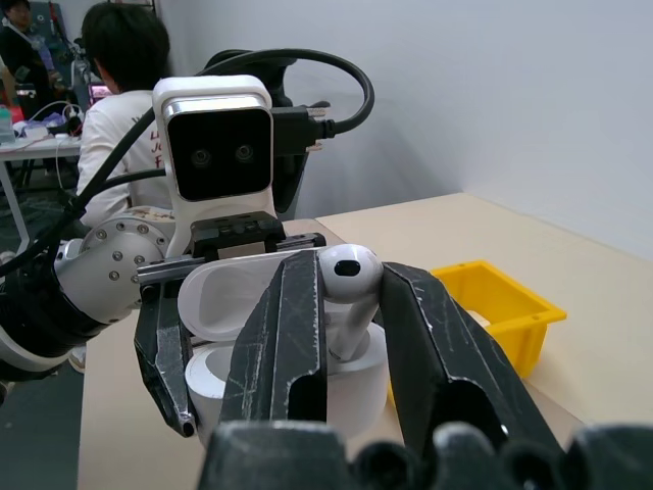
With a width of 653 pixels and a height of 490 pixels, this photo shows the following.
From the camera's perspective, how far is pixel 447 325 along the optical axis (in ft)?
0.225

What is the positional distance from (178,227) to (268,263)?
0.063 m

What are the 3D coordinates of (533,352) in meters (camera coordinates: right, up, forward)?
(0.193, -0.098, 0.362)

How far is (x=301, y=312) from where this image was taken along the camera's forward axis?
2.72 inches

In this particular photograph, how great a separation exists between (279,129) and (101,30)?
106.4cm

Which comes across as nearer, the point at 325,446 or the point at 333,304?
the point at 325,446

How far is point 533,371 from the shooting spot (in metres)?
0.384

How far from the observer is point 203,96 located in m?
0.150

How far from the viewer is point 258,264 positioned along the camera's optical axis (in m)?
0.131

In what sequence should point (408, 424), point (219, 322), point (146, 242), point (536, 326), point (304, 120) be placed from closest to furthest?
point (408, 424) < point (219, 322) < point (304, 120) < point (146, 242) < point (536, 326)

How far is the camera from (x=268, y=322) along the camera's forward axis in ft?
0.223

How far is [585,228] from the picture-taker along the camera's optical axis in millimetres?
669

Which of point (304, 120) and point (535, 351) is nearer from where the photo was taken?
point (304, 120)

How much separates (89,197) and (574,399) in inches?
16.27

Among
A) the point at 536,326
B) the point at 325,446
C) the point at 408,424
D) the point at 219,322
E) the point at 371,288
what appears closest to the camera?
the point at 325,446

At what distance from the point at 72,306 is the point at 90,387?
0.182 m

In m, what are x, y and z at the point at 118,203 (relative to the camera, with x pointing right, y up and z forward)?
(-0.466, 0.096, 0.926)

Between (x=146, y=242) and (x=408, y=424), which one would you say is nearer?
(x=408, y=424)

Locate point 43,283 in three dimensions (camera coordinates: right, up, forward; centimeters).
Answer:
(-15.7, -2.2, 22.6)

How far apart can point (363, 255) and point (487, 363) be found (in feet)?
0.133

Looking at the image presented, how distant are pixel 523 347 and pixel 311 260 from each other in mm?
334

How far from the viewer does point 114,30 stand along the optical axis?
0.978 metres

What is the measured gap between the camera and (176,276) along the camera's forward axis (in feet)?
0.490
